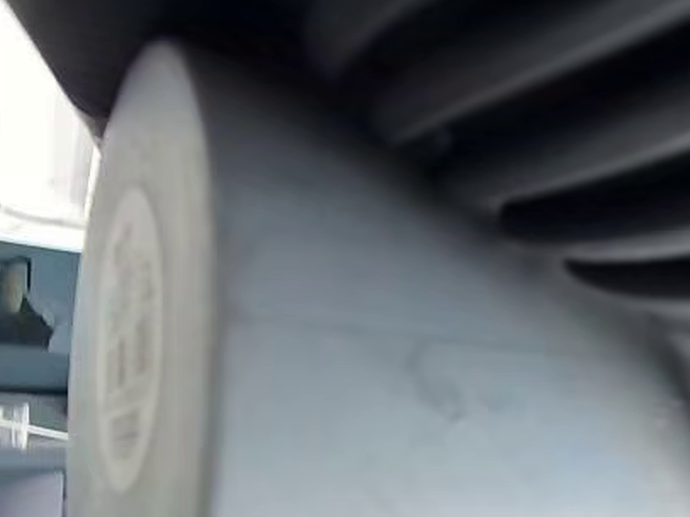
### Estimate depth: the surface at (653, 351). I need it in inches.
2.9 in

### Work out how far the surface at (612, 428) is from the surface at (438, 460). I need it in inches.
1.2 in

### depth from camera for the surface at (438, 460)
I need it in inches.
2.3 in

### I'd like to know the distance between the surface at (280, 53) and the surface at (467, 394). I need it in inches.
1.8 in

